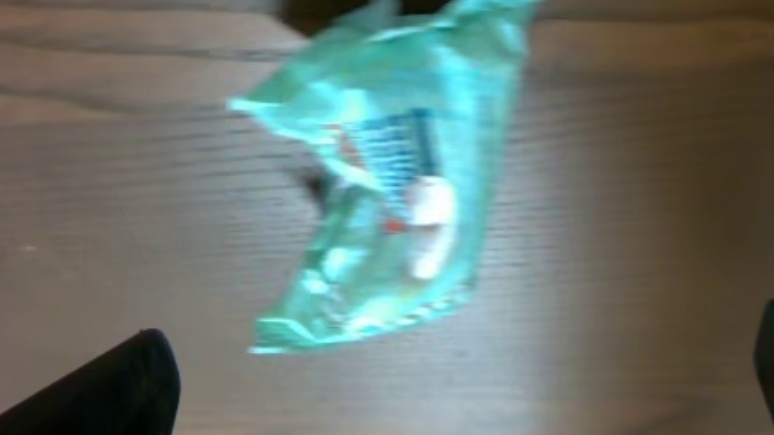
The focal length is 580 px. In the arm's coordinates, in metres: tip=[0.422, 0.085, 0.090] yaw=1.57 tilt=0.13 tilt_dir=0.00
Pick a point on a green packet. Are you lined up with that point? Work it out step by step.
Green packet: at (394, 91)
Where the gripper would land: (448, 169)
Offset right in the picture ≈ -0.012 m
Offset up in the picture ≈ 0.021 m
Picture right, in the arm's axes = (cos(yaw), sin(yaw)) = (cos(1.57), sin(1.57)) = (0.001, 1.000)
Picture up, in the arm's axes = (-sin(yaw), cos(yaw)) = (-1.000, 0.001)
Move = offset right × picture right + offset up × picture up = -0.012 × (0.001, 1.000) + 0.021 × (-1.000, 0.001) = (-0.021, -0.012) m
Target = tip + move = (0.422, 0.085) + (-0.021, -0.012) = (0.401, 0.073) m
Distance to move = √((-0.021)² + (-0.012)²) = 0.024 m
Lined up (within 0.02 m)? 0.024 ≥ 0.02, so no
